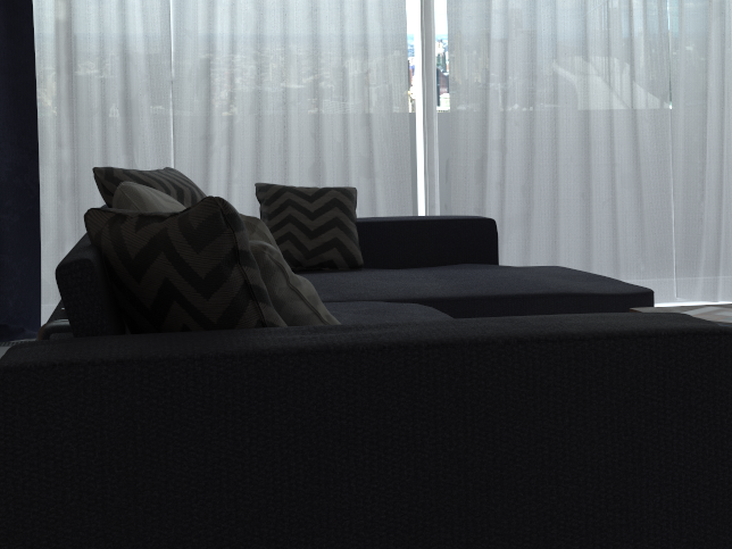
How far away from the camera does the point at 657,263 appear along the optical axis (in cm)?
501

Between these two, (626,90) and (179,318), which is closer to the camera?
(179,318)

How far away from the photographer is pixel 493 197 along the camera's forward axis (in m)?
4.81

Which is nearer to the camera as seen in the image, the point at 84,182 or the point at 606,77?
the point at 84,182

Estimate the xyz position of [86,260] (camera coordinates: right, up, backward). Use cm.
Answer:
(-40, 2, -142)

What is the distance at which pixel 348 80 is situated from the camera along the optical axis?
464 centimetres

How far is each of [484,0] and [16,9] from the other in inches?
84.0

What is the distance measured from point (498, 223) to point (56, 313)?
3.05m

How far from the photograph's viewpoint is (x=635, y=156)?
192 inches

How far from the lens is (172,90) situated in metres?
4.45

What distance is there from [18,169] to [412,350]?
11.2ft

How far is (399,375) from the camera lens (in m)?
1.32

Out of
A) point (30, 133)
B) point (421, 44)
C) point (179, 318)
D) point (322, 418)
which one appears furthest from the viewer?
point (421, 44)

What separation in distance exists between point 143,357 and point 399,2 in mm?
3689

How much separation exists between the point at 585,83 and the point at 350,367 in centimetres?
379

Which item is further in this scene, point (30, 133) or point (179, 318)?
point (30, 133)

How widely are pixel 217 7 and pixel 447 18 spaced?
1.08m

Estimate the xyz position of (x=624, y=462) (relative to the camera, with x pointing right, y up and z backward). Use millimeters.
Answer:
(341, -245, -1398)

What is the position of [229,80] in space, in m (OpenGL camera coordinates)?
(-0.62, 0.89, -4.50)

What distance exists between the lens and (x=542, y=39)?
4.79m

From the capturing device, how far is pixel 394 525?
1337 mm

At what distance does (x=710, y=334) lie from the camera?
4.63 ft

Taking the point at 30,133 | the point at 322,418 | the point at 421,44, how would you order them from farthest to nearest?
the point at 421,44 > the point at 30,133 > the point at 322,418
